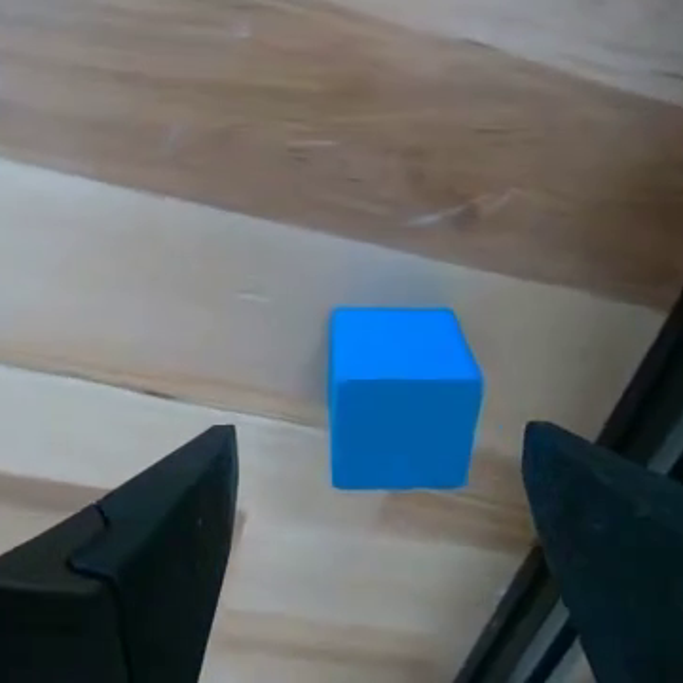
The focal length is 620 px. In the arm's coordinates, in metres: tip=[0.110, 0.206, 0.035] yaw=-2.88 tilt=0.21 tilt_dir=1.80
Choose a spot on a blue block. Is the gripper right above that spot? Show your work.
Blue block: pixel (403, 367)
Spot straight below the gripper: (381, 394)
Offset right in the image ~ 0.004 m
Offset up in the image ~ 0.003 m
Image right, in the arm's axes = (cos(yaw), sin(yaw)) = (cos(-2.88), sin(-2.88)) = (-0.966, -0.259)
Image up, in the arm's axes = (-sin(yaw), cos(yaw)) = (0.259, -0.966)
Move = offset right * image right + offset up * image up = 0.004 * (-0.966, -0.259) + 0.003 * (0.259, -0.966) = (-0.003, -0.004) m
Target = tip + move = (0.110, 0.206) + (-0.003, -0.004) = (0.107, 0.202) m
Length of the move = sqrt((-0.003)**2 + (-0.004)**2) = 0.005 m
Lined up (within 0.02 m)? 0.005 < 0.02, so yes
